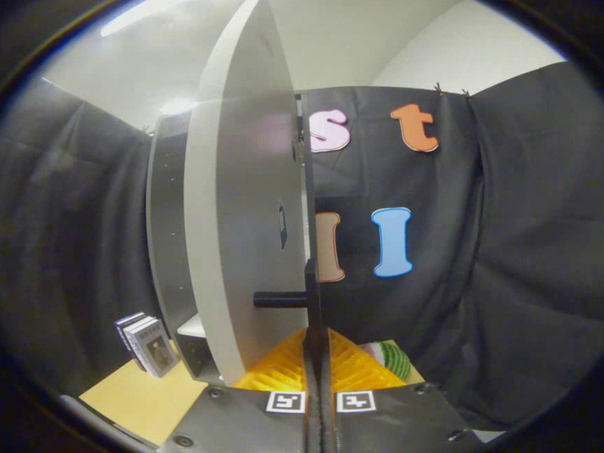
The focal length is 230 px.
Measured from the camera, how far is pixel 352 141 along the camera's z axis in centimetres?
85.3

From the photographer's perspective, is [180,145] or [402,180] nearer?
[180,145]

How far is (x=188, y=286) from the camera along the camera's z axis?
1.874ft

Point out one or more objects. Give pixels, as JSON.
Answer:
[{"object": "wooden tabletop", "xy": [139, 399]}, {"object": "pale grey shoe cabinet door", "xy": [236, 223]}]

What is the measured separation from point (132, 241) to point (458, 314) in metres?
1.61

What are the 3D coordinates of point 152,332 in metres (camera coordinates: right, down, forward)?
(-0.542, 0.415, 0.590)

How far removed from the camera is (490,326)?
1.996 ft

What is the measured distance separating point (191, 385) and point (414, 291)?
0.97 metres

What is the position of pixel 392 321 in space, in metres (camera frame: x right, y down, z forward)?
(0.385, 0.463, 0.843)

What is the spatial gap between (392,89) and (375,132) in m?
0.31

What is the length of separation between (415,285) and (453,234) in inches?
11.25

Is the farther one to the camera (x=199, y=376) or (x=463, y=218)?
(x=463, y=218)

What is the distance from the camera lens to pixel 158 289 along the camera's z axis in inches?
17.35

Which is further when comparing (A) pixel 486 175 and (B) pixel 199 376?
(A) pixel 486 175

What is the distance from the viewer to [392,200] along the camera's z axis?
825mm

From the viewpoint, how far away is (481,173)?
71.4 centimetres

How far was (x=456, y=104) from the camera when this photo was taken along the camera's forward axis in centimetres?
72.0

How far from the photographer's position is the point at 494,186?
2.156 feet
